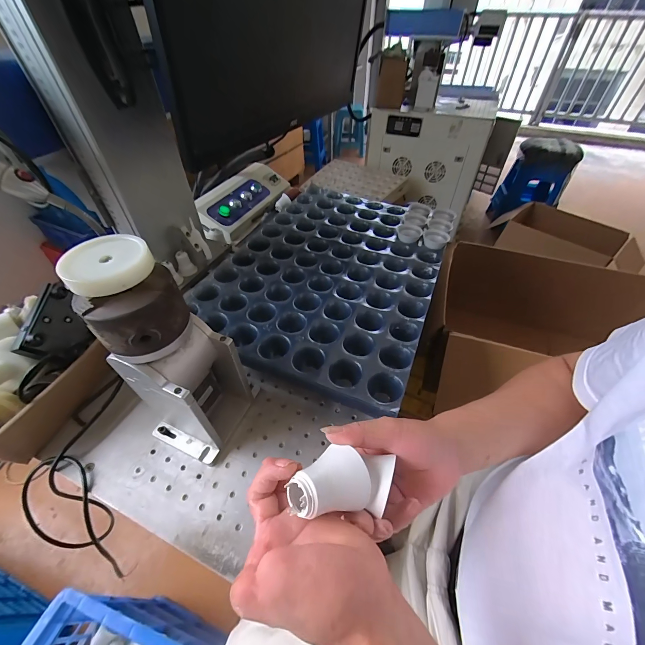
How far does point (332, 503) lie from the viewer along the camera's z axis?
0.717 ft

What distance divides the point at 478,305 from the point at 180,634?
1206 millimetres

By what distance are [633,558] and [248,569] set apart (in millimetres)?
257

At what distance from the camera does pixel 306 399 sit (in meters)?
0.439

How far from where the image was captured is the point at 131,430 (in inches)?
16.10

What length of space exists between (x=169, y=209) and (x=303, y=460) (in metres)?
0.453

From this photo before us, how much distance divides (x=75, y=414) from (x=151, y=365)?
0.248 metres

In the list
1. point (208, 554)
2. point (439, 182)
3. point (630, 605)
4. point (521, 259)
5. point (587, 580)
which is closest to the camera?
point (630, 605)

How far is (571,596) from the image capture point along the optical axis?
21.4 centimetres

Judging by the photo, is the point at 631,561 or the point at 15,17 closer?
the point at 631,561

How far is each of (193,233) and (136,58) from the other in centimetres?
24.2

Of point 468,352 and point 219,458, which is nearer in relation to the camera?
point 219,458

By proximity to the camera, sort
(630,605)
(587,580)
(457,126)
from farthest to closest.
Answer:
(457,126) > (587,580) > (630,605)

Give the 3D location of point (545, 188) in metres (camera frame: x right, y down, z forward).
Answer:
(1.690, -1.011, 2.252)

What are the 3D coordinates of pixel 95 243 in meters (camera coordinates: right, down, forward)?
(-0.186, -0.064, 0.243)

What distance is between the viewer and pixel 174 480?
0.363 metres

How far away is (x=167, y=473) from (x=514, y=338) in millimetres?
1161

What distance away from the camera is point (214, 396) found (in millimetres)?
396

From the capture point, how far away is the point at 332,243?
2.029ft

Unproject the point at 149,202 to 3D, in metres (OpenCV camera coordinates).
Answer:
(-0.276, -0.191, 0.475)

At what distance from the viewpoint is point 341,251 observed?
2.010 ft

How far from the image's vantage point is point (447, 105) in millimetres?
1768

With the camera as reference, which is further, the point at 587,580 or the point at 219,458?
the point at 219,458
